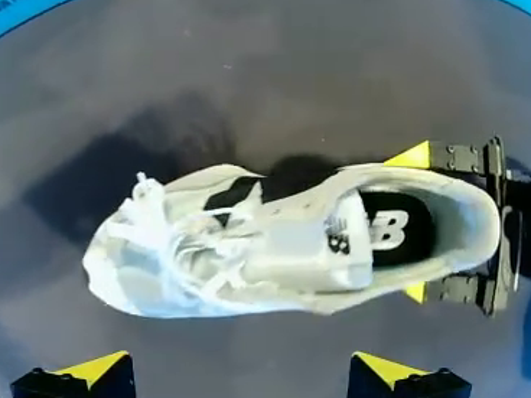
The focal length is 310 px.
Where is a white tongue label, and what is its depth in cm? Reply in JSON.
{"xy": [305, 255], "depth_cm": 15.4}
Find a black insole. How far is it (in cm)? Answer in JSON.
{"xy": [416, 248], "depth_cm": 19.9}
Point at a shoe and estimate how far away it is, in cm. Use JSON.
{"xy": [224, 241], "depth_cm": 16.7}
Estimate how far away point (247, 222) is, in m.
0.166
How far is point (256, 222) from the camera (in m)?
0.162
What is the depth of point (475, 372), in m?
0.252
